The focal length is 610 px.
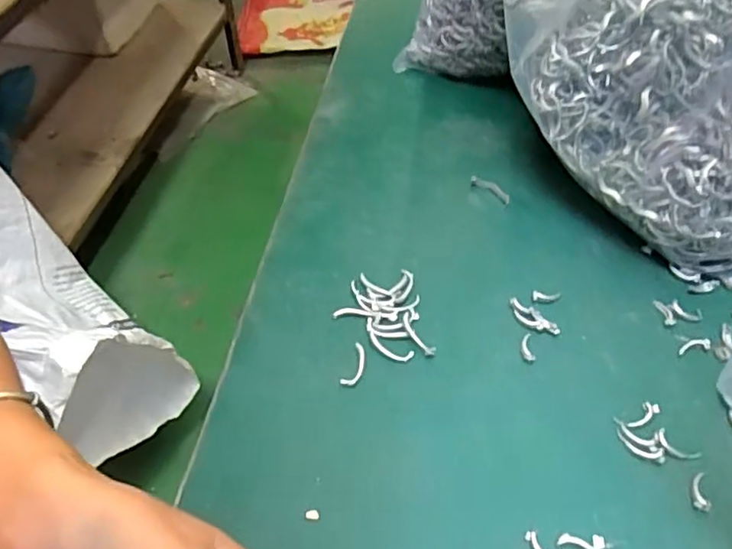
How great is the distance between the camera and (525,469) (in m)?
0.319

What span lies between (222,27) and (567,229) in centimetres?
154.4

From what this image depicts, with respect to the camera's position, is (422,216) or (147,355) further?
(147,355)

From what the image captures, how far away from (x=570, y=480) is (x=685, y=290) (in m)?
0.164

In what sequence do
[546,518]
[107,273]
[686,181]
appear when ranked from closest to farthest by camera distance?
[546,518] < [686,181] < [107,273]

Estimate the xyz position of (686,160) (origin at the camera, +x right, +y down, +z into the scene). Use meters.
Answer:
(0.199, -0.071, 0.377)

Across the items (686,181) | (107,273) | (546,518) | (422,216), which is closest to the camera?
(546,518)

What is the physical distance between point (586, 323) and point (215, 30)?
1.580 metres

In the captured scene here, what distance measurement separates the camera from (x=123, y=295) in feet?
4.238

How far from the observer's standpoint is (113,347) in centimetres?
89.9

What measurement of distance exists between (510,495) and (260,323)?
174 millimetres

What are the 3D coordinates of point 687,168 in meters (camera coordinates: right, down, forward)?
(0.200, -0.066, 0.377)

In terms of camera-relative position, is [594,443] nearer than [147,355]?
Yes

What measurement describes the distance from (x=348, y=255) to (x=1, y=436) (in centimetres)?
22.4

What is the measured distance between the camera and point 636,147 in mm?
393

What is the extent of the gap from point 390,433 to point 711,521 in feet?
0.548

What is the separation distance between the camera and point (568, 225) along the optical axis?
0.441 m

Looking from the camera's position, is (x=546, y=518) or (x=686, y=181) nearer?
(x=546, y=518)

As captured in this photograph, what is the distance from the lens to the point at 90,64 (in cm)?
151.3

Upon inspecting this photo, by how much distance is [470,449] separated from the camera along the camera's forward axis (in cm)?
32.6

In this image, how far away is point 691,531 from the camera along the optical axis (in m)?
0.301

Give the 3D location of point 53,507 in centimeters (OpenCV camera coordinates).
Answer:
(-11.2, 8.4, 21.8)

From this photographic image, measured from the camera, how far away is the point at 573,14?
0.414 m
